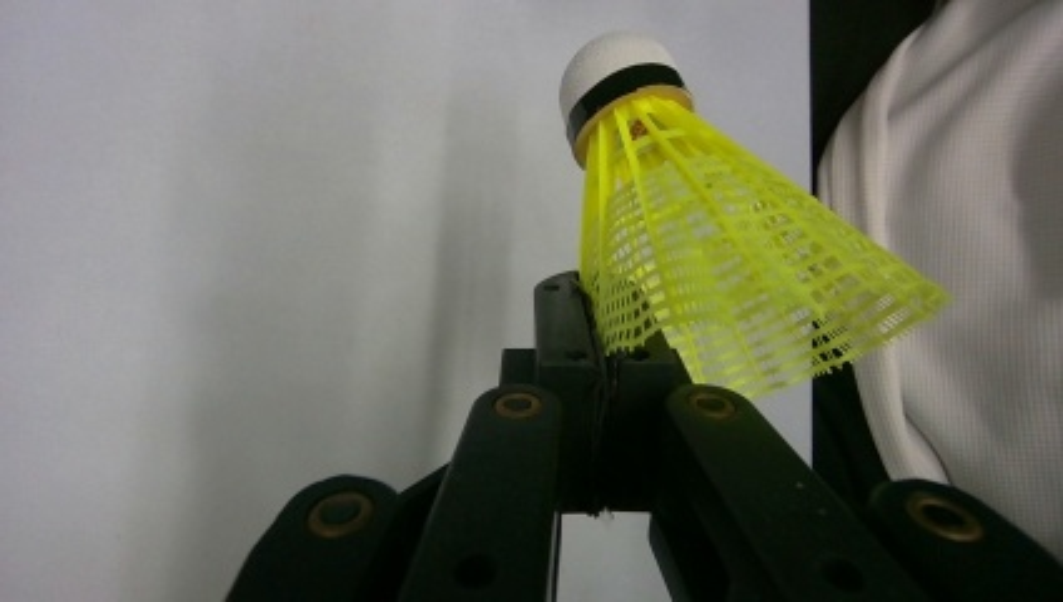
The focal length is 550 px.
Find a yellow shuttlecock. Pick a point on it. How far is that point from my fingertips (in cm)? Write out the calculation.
Where the fingertips would meet: pixel (578, 337), depth ~ 11.4 cm
Yellow shuttlecock: pixel (725, 264), depth ~ 8.8 cm
Forward = object depth - fingertip depth = 8.8 - 11.4 = -2.6 cm
Right of the fingertips ~ 2.2 cm
Down from the fingertips ~ -1.3 cm
Distance = sqrt(forward**2 + right**2 + down**2) = sqrt((-2.6)**2 + 2.2**2 + (-1.3)**2) = 3.6 cm
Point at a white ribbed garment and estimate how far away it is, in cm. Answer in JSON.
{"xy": [943, 156], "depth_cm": 24.7}
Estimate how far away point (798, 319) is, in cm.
8.8
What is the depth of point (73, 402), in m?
0.192
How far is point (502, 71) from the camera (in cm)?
22.2
